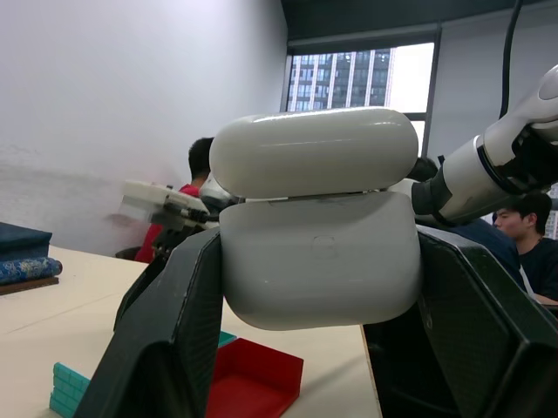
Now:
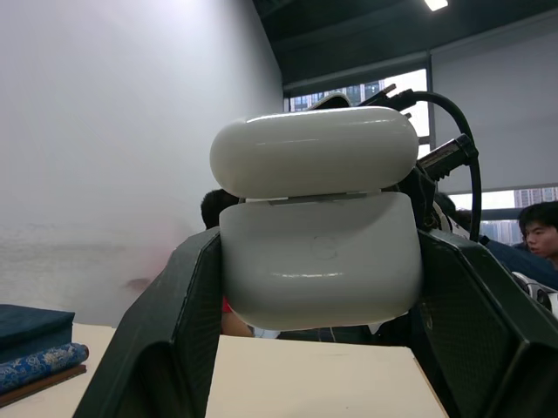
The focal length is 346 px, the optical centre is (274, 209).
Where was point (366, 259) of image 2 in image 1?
moved
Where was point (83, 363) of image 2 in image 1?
[56, 276]
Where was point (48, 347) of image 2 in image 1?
[24, 257]
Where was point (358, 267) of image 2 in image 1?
moved
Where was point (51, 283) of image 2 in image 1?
[32, 205]
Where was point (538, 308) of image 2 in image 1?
on the gripper
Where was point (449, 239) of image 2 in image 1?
on the gripper
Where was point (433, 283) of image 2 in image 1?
on the gripper
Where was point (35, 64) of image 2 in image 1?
out of view
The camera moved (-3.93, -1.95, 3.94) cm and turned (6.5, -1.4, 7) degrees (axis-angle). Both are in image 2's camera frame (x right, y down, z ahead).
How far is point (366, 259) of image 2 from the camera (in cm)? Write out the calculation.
Same point in image 1: it moved, so can't triangulate
Depth: about 8.5 cm
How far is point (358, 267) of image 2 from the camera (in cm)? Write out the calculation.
Same point in image 1: it moved, so can't triangulate
Depth: about 8.5 cm
